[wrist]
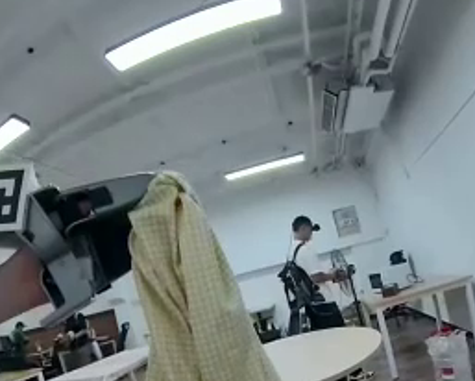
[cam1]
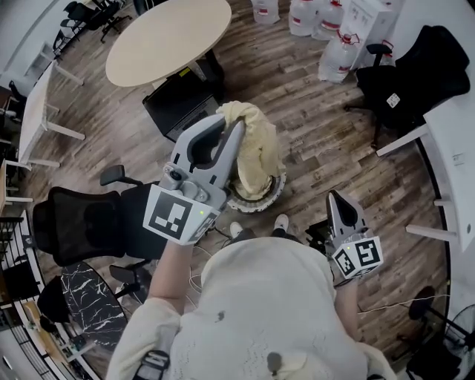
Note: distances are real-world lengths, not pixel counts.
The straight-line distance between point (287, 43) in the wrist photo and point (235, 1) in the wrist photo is 141 cm.
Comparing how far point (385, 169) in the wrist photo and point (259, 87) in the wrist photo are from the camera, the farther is point (385, 169) in the wrist photo.
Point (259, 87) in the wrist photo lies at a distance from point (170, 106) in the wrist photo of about 121 cm.
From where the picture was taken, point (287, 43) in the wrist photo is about 310 cm away.
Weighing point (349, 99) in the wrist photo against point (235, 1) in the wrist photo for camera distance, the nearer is point (235, 1) in the wrist photo.
